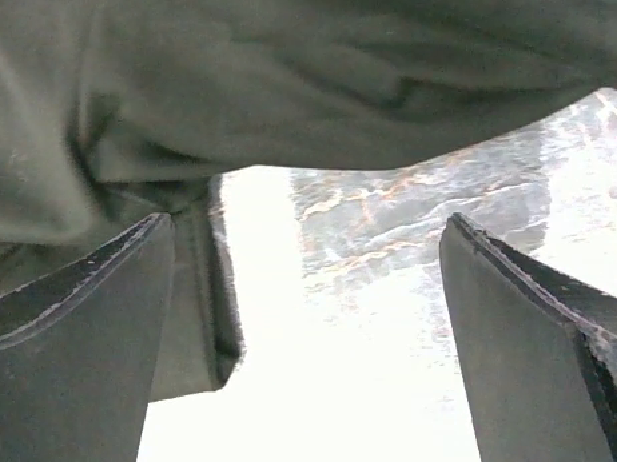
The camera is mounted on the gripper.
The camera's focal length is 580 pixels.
[INFO] claw tip to the black T-shirt at (76, 16) distance: 9.7 cm
